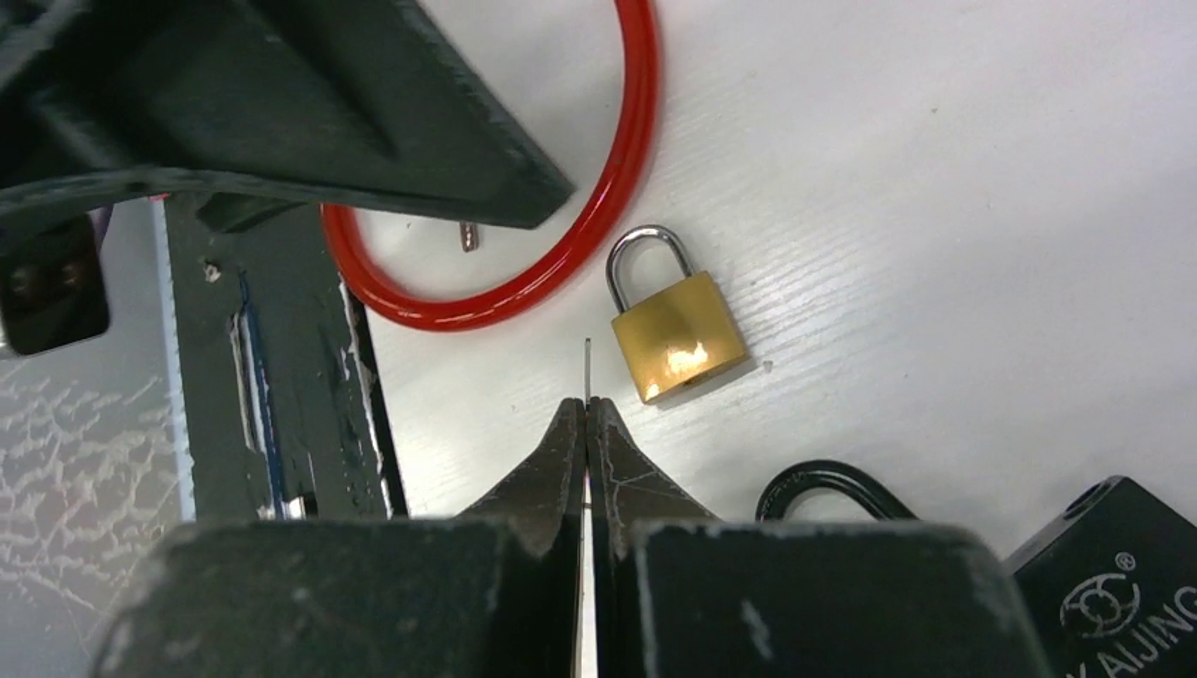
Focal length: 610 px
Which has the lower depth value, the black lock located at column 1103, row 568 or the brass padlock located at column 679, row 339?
That's the black lock.
